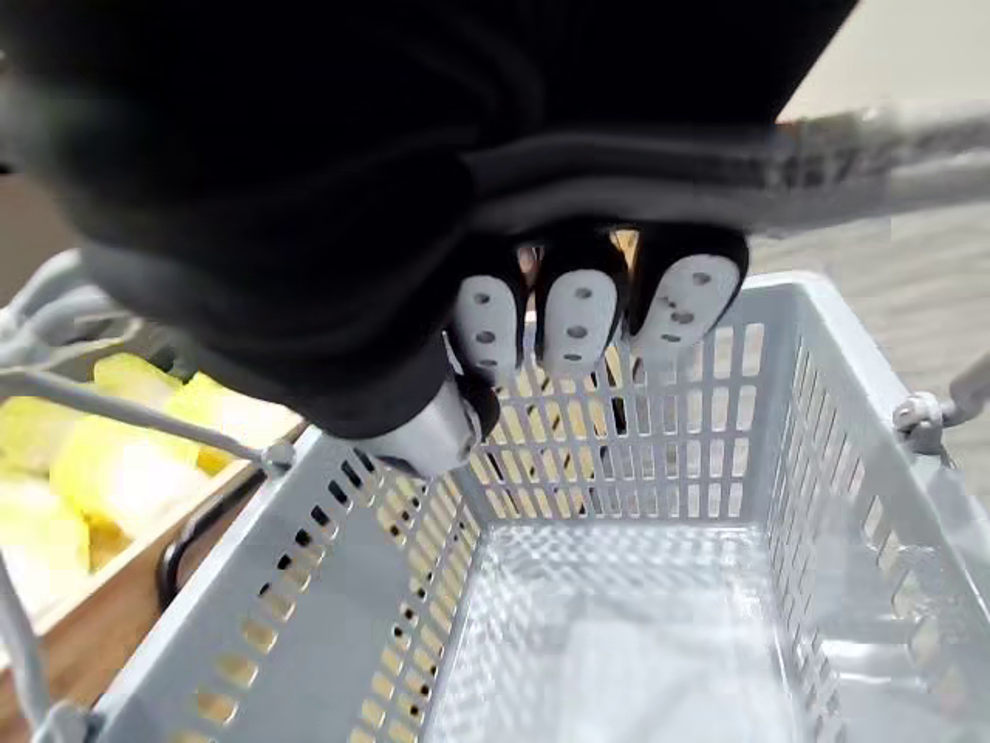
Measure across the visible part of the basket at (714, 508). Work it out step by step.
Actual size ~ 24.3 cm
Edges: (248, 508), (978, 508)
Size in pixels = 978 - 248 = 730 px
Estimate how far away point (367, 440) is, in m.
0.086
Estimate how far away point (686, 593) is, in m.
0.318
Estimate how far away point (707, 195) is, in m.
0.065
